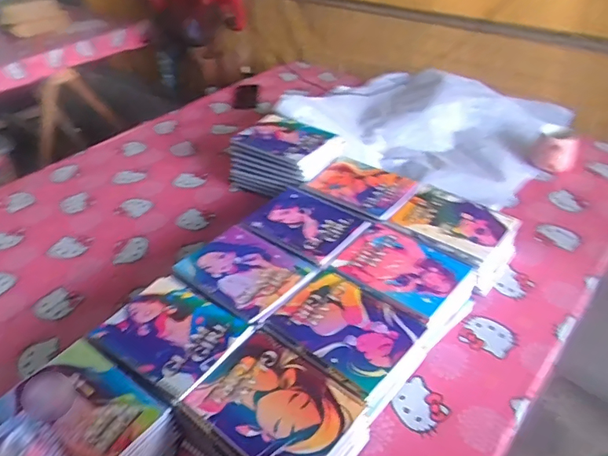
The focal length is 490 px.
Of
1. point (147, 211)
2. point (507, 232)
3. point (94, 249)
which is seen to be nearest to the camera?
point (507, 232)

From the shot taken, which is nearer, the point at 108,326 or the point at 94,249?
the point at 108,326

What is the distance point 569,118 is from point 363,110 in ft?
1.843

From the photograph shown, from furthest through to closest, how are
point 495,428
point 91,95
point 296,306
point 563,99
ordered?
point 91,95
point 563,99
point 296,306
point 495,428

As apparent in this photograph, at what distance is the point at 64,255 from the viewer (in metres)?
1.018

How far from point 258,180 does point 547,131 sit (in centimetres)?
75.9

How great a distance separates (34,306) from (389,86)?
3.824 feet

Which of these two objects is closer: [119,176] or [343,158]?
[343,158]

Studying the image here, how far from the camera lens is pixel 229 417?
62.6 centimetres

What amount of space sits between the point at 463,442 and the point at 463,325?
0.213 meters

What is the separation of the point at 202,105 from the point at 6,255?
0.788m

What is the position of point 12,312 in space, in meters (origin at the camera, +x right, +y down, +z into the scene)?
(-0.530, 0.153, 0.888)

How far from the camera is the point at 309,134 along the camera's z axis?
3.711 ft

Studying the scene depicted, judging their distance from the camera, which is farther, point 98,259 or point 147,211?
point 147,211

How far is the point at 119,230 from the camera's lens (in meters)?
1.113

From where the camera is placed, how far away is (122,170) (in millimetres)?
1286

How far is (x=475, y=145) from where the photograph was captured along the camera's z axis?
130.6cm

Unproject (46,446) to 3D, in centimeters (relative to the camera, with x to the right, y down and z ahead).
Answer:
(-17.7, 15.0, 33.6)

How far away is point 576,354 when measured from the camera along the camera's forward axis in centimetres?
168.5

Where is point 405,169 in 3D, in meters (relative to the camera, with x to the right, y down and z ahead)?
(0.247, -0.142, 1.187)

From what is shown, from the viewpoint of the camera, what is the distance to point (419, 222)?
3.105ft

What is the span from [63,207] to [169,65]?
4.860 ft

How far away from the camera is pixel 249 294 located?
2.599ft
